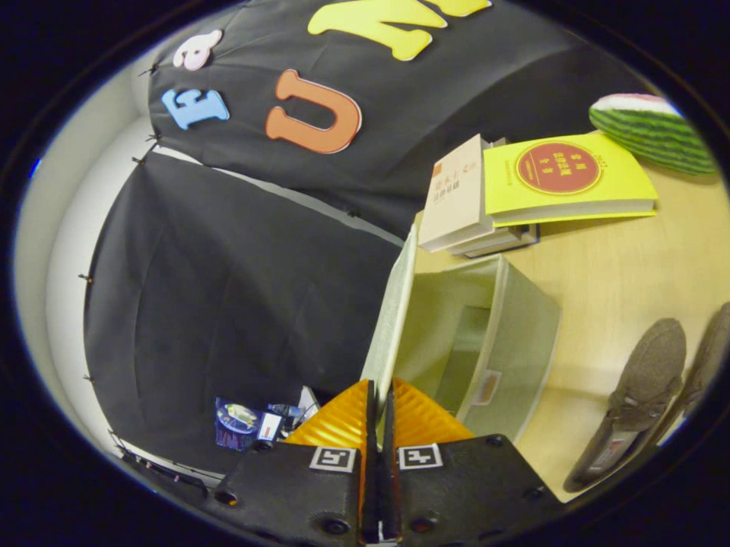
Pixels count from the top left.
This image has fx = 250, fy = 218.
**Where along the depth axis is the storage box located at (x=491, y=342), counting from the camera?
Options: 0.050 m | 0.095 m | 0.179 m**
0.179 m

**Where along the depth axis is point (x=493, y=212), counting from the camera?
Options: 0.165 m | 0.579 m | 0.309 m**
0.309 m

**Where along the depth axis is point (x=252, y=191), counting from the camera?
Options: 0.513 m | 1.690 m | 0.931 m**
0.931 m

